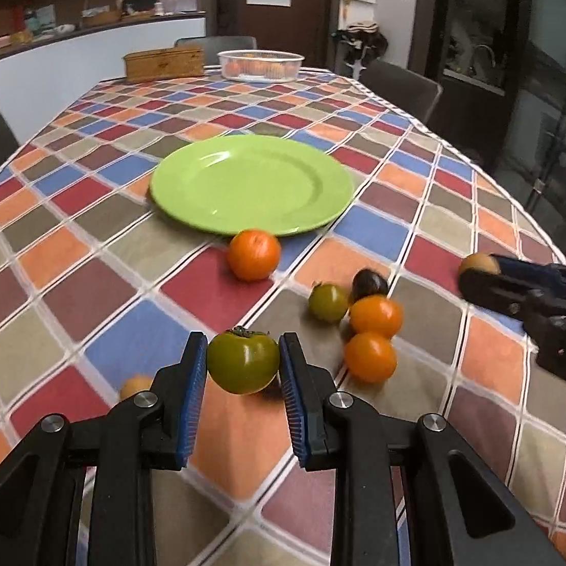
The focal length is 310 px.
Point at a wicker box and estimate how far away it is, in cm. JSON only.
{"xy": [182, 60], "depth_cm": 83.1}
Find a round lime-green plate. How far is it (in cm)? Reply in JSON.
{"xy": [227, 185], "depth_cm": 34.8}
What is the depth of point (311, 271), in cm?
25.8
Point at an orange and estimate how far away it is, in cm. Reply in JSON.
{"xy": [252, 256], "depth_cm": 22.9}
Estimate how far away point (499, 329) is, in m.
0.208
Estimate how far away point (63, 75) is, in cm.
143.4
